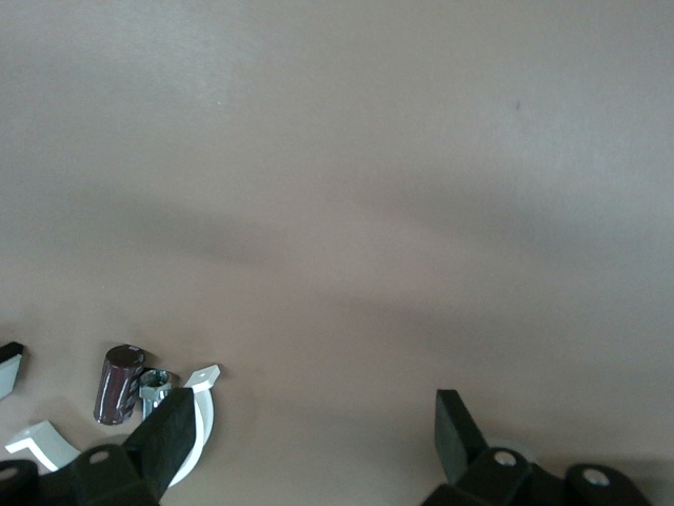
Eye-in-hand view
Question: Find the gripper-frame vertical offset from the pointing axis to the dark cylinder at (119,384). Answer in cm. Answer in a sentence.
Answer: The up/down offset of the dark cylinder at (119,384) from the tool axis, in the gripper's frame, is 5.3 centimetres down.

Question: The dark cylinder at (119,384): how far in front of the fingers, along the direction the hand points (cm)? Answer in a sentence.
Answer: Only counting the approach direction, the dark cylinder at (119,384) is forward of the fingertip plane by 15.5 centimetres.

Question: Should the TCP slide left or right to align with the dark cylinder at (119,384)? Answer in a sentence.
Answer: The dark cylinder at (119,384) lies to the gripper's left.

